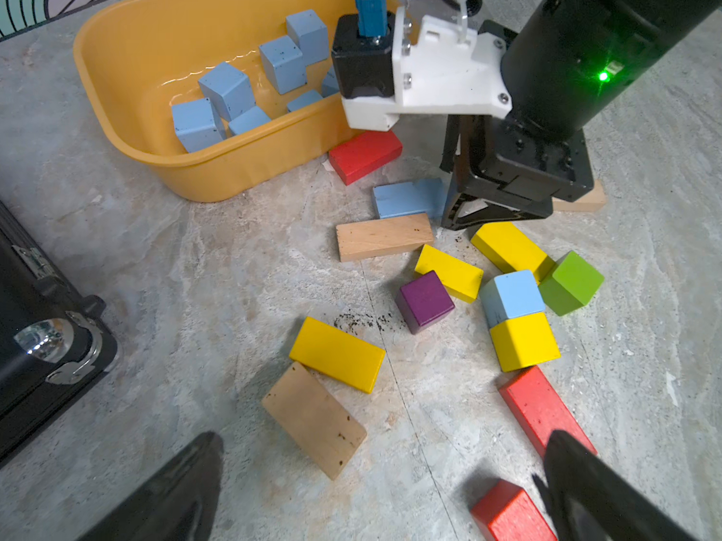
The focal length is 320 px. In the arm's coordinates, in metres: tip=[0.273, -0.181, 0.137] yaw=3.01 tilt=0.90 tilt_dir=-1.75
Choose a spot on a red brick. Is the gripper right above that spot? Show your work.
Red brick: at (538, 407)
Spot straight below the gripper: (372, 425)
Error right in the picture: about 0.110 m
Error up in the picture: about 0.010 m
Picture right, in the arm's axes = (cos(yaw), sin(yaw)) = (cos(3.01), sin(3.01)) = (-0.991, 0.131)
Picture up, in the arm's axes = (-sin(yaw), cos(yaw)) = (-0.131, -0.991)
Move = error right * picture right + error up * picture up = 0.110 * (-0.991, 0.131) + 0.010 * (-0.131, -0.991) = (-0.110, 0.005) m
Target = tip + move = (0.273, -0.181) + (-0.110, 0.005) = (0.163, -0.176) m
Length of the move = sqrt((-0.110)^2 + 0.005^2) = 0.110 m
Lined up (within 0.02 m)? 0.110 >= 0.02, so no
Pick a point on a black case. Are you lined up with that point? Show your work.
Black case: at (18, 333)
Spot straight below the gripper: (372, 425)
Error right in the picture: about -0.178 m
Error up in the picture: about 0.042 m
Picture right, in the arm's axes = (cos(yaw), sin(yaw)) = (cos(3.01), sin(3.01)) = (-0.991, 0.131)
Picture up, in the arm's axes = (-sin(yaw), cos(yaw)) = (-0.131, -0.991)
Move = error right * picture right + error up * picture up = -0.178 * (-0.991, 0.131) + 0.042 * (-0.131, -0.991) = (0.171, -0.065) m
Target = tip + move = (0.273, -0.181) + (0.171, -0.065) = (0.444, -0.246) m
Length of the move = sqrt(0.171^2 + (-0.065)^2) = 0.183 m
Lined up (within 0.02 m)? 0.183 >= 0.02, so no
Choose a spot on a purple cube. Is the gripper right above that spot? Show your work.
Purple cube: at (425, 303)
Spot straight below the gripper: (372, 425)
Error right in the picture: about 0.035 m
Error up in the picture: about 0.071 m
Picture right, in the arm's axes = (cos(yaw), sin(yaw)) = (cos(3.01), sin(3.01)) = (-0.991, 0.131)
Picture up, in the arm's axes = (-sin(yaw), cos(yaw)) = (-0.131, -0.991)
Move = error right * picture right + error up * picture up = 0.035 * (-0.991, 0.131) + 0.071 * (-0.131, -0.991) = (-0.044, -0.066) m
Target = tip + move = (0.273, -0.181) + (-0.044, -0.066) = (0.229, -0.247) m
Length of the move = sqrt((-0.044)^2 + (-0.066)^2) = 0.079 m
Lined up (within 0.02 m)? 0.079 >= 0.02, so no
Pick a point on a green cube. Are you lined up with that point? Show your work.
Green cube: at (570, 287)
Spot straight below the gripper: (372, 425)
Error right in the picture: about 0.141 m
Error up in the picture: about 0.084 m
Picture right, in the arm's axes = (cos(yaw), sin(yaw)) = (cos(3.01), sin(3.01)) = (-0.991, 0.131)
Picture up, in the arm's axes = (-sin(yaw), cos(yaw)) = (-0.131, -0.991)
Move = error right * picture right + error up * picture up = 0.141 * (-0.991, 0.131) + 0.084 * (-0.131, -0.991) = (-0.151, -0.065) m
Target = tip + move = (0.273, -0.181) + (-0.151, -0.065) = (0.122, -0.246) m
Length of the move = sqrt((-0.151)^2 + (-0.065)^2) = 0.164 m
Lined up (within 0.02 m)? 0.164 >= 0.02, so no
